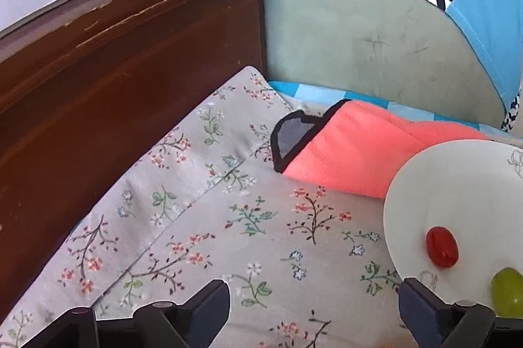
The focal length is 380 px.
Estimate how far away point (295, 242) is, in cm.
27.8
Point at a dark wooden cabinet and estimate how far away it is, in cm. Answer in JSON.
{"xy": [62, 89], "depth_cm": 20.9}
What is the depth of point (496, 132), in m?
0.40
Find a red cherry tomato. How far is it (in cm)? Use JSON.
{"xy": [442, 247], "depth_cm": 24.7}
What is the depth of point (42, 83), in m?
0.19
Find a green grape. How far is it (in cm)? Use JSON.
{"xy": [511, 292], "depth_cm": 21.8}
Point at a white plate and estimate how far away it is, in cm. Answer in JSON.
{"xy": [492, 190], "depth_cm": 30.3}
